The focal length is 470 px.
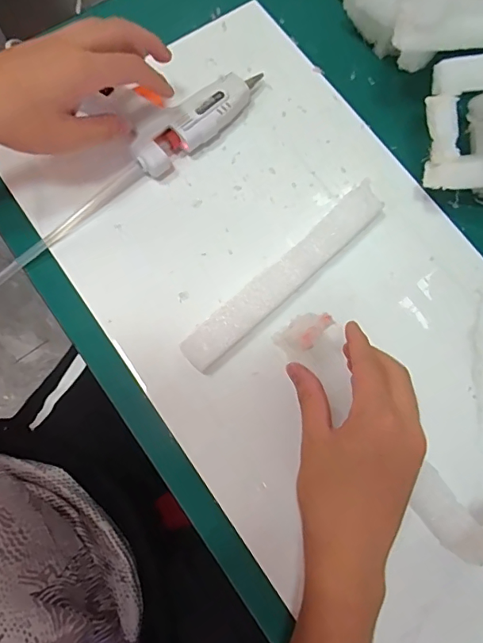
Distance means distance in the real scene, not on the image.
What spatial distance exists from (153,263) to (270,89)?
0.655 ft

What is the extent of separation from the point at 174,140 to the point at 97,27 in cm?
10.3

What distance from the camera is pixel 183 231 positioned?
402 millimetres

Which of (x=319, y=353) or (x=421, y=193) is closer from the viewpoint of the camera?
(x=319, y=353)

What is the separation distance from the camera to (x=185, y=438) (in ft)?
1.206

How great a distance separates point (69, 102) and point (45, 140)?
0.108 ft

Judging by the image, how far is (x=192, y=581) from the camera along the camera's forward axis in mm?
468

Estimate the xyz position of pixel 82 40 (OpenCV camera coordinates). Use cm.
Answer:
(-10.8, -19.1, 32.1)

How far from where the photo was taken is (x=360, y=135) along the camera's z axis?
1.409 ft

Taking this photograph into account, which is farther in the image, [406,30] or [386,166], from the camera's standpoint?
[386,166]

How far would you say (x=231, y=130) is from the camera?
16.86 inches

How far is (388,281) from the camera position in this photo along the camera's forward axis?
1.308ft

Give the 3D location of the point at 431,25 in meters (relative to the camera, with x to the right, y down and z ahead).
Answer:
(0.137, -0.213, 0.341)

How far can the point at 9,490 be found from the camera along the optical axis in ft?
1.219

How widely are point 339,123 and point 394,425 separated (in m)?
0.294

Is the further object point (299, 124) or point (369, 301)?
point (299, 124)

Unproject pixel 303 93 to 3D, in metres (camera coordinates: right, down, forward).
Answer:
(0.057, -0.211, 0.438)

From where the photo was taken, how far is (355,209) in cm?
39.3

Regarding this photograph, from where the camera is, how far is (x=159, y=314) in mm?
381

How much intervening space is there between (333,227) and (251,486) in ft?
0.713

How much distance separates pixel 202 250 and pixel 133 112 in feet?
0.427
